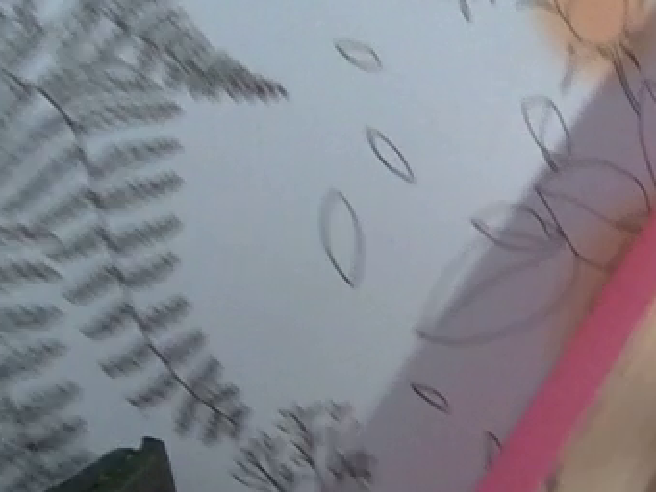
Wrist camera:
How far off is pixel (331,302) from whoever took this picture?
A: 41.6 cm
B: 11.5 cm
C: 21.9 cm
B: 11.5 cm
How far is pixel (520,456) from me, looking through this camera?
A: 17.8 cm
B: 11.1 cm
B: 11.1 cm
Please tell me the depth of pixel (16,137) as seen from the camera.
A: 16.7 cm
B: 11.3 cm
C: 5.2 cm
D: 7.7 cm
B: 11.3 cm
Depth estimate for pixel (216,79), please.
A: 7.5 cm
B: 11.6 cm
B: 11.6 cm
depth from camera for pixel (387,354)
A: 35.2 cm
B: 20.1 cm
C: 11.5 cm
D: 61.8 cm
C: 11.5 cm
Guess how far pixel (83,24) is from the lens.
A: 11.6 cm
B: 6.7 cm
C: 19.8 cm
A: 11.6 cm
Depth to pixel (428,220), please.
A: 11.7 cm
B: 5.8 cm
A: 11.7 cm
